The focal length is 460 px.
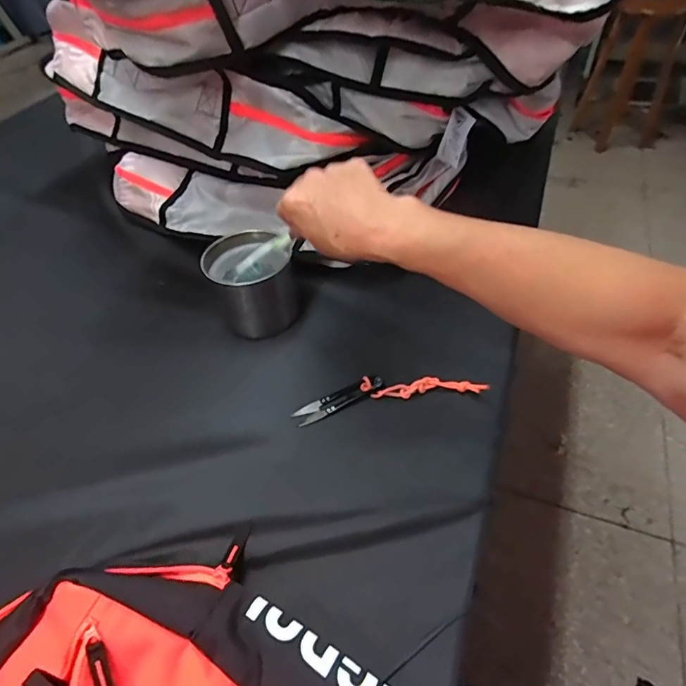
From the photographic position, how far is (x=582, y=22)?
15.95 inches

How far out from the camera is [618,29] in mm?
2194

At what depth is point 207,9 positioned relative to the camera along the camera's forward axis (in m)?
0.428

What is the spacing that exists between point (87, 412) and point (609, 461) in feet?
3.991

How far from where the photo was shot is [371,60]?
0.513 m

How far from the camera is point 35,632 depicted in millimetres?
330

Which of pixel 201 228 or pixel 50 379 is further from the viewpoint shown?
pixel 201 228

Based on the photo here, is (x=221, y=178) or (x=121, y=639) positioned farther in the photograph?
(x=221, y=178)

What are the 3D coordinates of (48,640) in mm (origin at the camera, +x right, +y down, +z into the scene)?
(-207, 209, 327)

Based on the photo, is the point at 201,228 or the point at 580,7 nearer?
the point at 580,7

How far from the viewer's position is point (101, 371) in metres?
0.568

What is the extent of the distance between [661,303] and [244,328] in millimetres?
417

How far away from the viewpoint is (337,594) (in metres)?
0.367

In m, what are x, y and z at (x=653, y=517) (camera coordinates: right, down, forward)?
(0.752, 0.422, 1.124)

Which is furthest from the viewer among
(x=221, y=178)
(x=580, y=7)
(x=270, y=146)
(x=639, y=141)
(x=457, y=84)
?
(x=639, y=141)

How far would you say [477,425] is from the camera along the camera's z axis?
457mm

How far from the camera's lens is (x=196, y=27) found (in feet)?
1.464

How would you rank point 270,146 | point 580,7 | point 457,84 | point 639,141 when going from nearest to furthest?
point 580,7 < point 457,84 < point 270,146 < point 639,141

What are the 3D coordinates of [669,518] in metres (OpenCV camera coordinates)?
(0.781, 0.420, 1.111)

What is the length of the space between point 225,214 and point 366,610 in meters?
0.548

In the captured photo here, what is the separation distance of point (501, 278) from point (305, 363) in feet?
0.986

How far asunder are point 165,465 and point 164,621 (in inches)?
6.56

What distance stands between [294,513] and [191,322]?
280 millimetres
